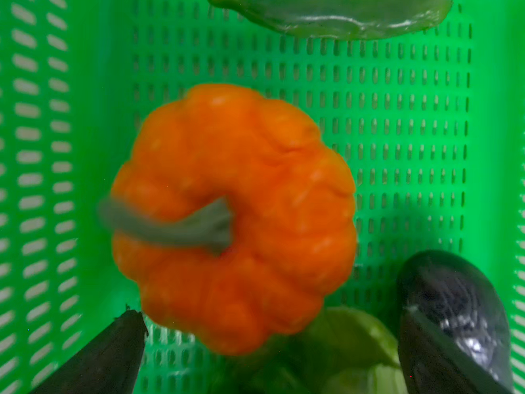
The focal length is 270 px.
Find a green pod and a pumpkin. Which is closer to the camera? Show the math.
Green pod: at (391, 10), depth ≈ 11.4 cm
Pumpkin: at (228, 210), depth ≈ 7.3 cm
Compare the depths: 7.3 < 11.4
Answer: pumpkin
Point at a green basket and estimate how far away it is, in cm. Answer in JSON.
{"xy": [481, 118], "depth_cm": 14.0}
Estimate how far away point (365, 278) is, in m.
0.137
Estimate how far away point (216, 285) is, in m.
0.072
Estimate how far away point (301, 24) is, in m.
0.114
